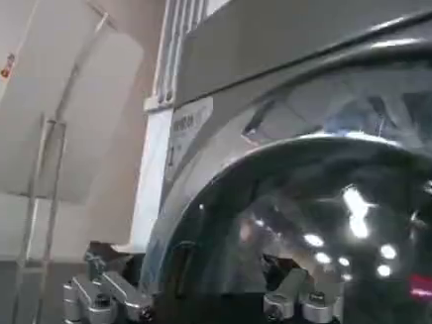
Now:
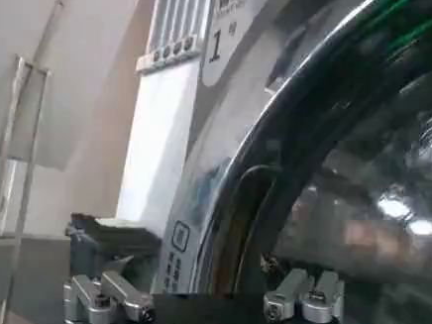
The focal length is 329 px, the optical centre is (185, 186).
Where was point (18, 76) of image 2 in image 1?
[44, 131]
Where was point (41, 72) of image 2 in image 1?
[61, 125]
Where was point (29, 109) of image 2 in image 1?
[52, 156]
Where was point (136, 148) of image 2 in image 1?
[145, 178]
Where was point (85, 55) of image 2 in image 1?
[98, 108]
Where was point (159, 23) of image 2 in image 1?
[163, 67]
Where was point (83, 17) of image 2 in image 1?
[96, 77]
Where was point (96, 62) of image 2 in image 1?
[107, 113]
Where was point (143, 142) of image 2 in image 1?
[150, 172]
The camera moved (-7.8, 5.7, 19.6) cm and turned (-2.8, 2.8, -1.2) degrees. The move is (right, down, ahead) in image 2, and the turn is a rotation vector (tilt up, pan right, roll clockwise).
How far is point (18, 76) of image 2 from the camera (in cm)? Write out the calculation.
In image 1: (44, 131)
Lens distortion: small
Without the rotation = (44, 131) rotated by (2.8, -2.8, 1.2) degrees = (24, 110)
Shift in y = 110 − 76 = 34 px
Pixels from centre = 110 − 186 = -76 px
Depth = (focal length × move down − pixels from centre × move ahead) ÷ shift = (329 × 5.7 − (-76) × 19.6) ÷ 34 = (1875.3 − (-1489.6)) ÷ 34 = 3364.9 ÷ 34 = 99.0 cm
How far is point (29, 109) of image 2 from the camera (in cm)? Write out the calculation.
In image 1: (52, 156)
Lens distortion: small
Without the rotation = (52, 156) rotated by (2.8, -2.8, 1.2) degrees = (33, 136)
Shift in y = 136 − 109 = 27 px
Pixels from centre = 136 − 186 = -50 px
Depth = (focal length × move down − pixels from centre × move ahead) ÷ shift = (329 × 5.7 − (-50) × 19.6) ÷ 27 = (1875.3 − (-980)) ÷ 27 = 2855.3 ÷ 27 = 105.8 cm
